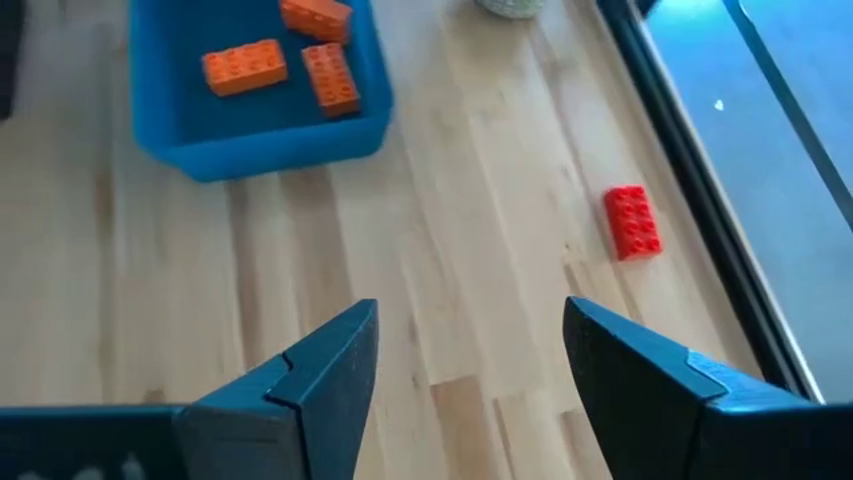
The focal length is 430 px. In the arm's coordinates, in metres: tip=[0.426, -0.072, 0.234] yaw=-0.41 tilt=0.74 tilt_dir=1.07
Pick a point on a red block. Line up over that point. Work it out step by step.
Red block: pixel (632, 224)
Going straight down, the gripper lands at: (420, 378)
Offset right in the image: about 0.181 m
Offset up in the image: about 0.130 m
Image right, in the arm's axes = (cos(yaw), sin(yaw)) = (cos(-0.41), sin(-0.41)) = (0.917, -0.399)
Image up, in the arm's axes = (-sin(yaw), cos(yaw)) = (0.399, 0.917)
Move = offset right * image right + offset up * image up = 0.181 * (0.917, -0.399) + 0.130 * (0.399, 0.917) = (0.218, 0.047) m
Target = tip + move = (0.426, -0.072) + (0.218, 0.047) = (0.644, -0.025) m
Length of the move = sqrt(0.218^2 + 0.047^2) = 0.223 m
Lined up before moving (within 0.02 m)? 0.223 >= 0.02, so no
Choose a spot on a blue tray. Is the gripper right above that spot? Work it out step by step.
Blue tray: pixel (217, 146)
Going straight down, the gripper lands at: (420, 378)
Offset right in the image: about -0.154 m
Offset up in the image: about 0.154 m
Image right, in the arm's axes = (cos(yaw), sin(yaw)) = (cos(-0.41), sin(-0.41)) = (0.917, -0.399)
Image up, in the arm's axes = (-sin(yaw), cos(yaw)) = (0.399, 0.917)
Move = offset right * image right + offset up * image up = -0.154 * (0.917, -0.399) + 0.154 * (0.399, 0.917) = (-0.080, 0.203) m
Target = tip + move = (0.426, -0.072) + (-0.080, 0.203) = (0.346, 0.131) m
Length of the move = sqrt((-0.080)^2 + 0.203^2) = 0.218 m
Lined up (within 0.02 m)? 0.218 >= 0.02, so no
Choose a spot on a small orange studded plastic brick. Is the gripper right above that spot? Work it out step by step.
Small orange studded plastic brick: pixel (327, 24)
Going straight down, the gripper lands at: (420, 378)
Offset right in the image: about -0.096 m
Offset up in the image: about 0.308 m
Image right, in the arm's axes = (cos(yaw), sin(yaw)) = (cos(-0.41), sin(-0.41)) = (0.917, -0.399)
Image up, in the arm's axes = (-sin(yaw), cos(yaw)) = (0.399, 0.917)
Move = offset right * image right + offset up * image up = -0.096 * (0.917, -0.399) + 0.308 * (0.399, 0.917) = (0.035, 0.321) m
Target = tip + move = (0.426, -0.072) + (0.035, 0.321) = (0.461, 0.249) m
Length of the move = sqrt(0.035^2 + 0.321^2) = 0.323 m
Lined up (within 0.02 m)? 0.323 >= 0.02, so no
